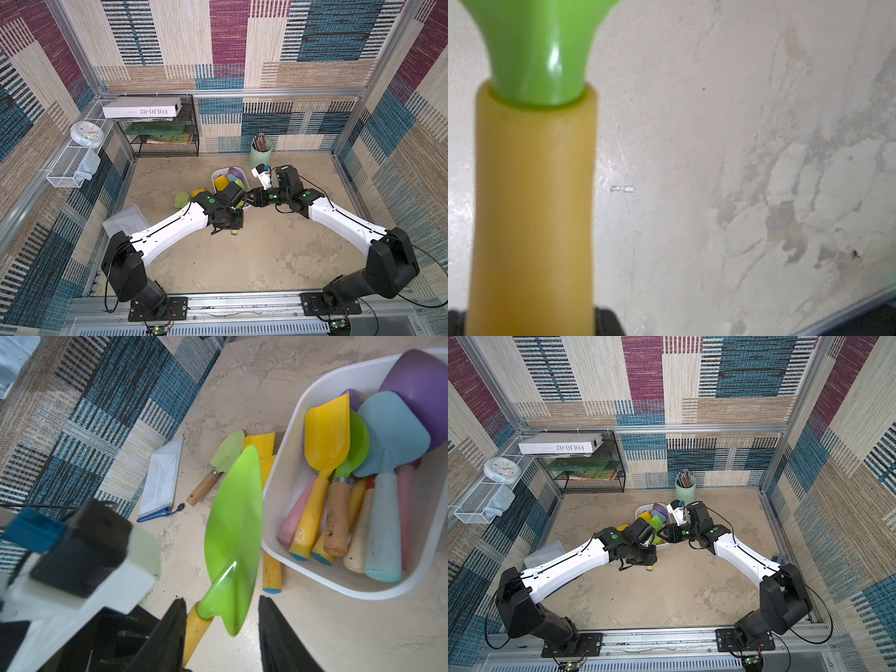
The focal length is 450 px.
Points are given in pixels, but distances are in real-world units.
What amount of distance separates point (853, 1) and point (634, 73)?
0.163 meters

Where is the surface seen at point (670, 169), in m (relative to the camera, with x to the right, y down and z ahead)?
(-0.003, 0.000, 0.285)

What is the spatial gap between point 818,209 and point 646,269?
0.134 metres

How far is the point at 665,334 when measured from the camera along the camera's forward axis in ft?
1.049

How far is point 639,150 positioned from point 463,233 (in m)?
0.108

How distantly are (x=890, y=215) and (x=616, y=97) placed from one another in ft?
0.808

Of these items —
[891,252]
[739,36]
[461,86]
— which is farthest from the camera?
[891,252]

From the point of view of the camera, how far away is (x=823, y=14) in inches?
12.44

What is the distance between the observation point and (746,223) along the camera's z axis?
330mm

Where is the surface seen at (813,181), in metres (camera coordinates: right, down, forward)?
(0.088, 0.005, 0.353)

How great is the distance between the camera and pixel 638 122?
26.3cm

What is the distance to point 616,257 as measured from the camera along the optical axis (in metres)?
0.282

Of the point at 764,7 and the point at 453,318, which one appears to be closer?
the point at 453,318

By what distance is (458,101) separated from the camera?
7.87 inches

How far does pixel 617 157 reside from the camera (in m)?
0.262

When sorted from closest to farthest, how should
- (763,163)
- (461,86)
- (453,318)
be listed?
(453,318) → (461,86) → (763,163)

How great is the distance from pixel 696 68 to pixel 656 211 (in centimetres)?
8.3

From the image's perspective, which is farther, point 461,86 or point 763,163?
point 763,163

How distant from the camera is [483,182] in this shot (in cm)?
6.2

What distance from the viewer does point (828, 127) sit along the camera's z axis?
34.6 cm

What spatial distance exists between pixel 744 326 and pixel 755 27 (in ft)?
0.622

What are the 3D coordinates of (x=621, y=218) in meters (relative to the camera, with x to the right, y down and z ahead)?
(-0.032, 0.027, 0.275)
